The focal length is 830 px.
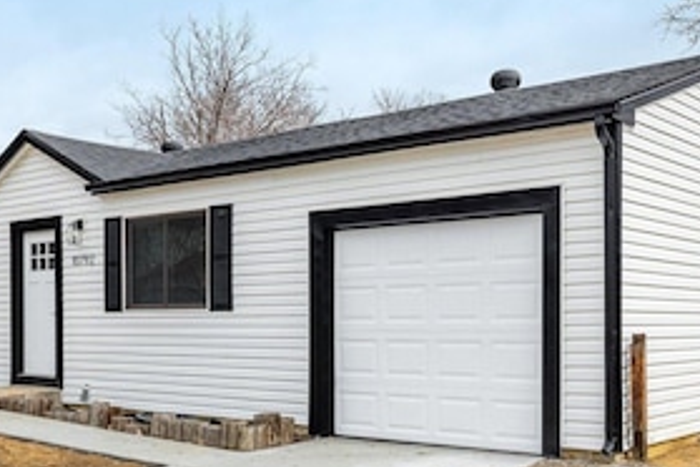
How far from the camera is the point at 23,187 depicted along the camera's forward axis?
11996mm

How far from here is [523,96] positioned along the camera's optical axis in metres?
9.56

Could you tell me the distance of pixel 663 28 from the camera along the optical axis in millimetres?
21123

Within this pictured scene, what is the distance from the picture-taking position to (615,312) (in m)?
7.00

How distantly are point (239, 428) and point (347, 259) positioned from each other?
6.83 feet

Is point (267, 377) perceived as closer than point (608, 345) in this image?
No

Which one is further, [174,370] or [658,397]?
[174,370]

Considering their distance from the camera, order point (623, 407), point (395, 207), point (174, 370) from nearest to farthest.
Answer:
point (623, 407) → point (395, 207) → point (174, 370)

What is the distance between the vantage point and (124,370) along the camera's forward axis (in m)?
10.5

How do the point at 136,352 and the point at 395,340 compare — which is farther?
the point at 136,352

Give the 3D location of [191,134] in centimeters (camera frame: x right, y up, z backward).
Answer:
(-545, 333, -2862)

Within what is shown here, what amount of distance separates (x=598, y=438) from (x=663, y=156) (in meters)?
2.73

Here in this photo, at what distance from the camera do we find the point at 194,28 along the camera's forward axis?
28342 millimetres

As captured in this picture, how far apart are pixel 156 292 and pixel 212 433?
2.79m

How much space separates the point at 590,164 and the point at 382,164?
6.76 feet

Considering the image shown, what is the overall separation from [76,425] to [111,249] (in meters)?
2.49

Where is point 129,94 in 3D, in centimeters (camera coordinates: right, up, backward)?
(-785, 486, -2958)

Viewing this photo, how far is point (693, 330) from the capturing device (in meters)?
8.35

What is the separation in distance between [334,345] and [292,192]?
5.73 feet

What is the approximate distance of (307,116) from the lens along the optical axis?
29536 mm

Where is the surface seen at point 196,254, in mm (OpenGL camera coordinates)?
(-1860, -267, -9934)

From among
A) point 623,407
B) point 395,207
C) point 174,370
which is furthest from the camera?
point 174,370

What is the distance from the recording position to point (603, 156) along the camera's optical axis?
726 cm
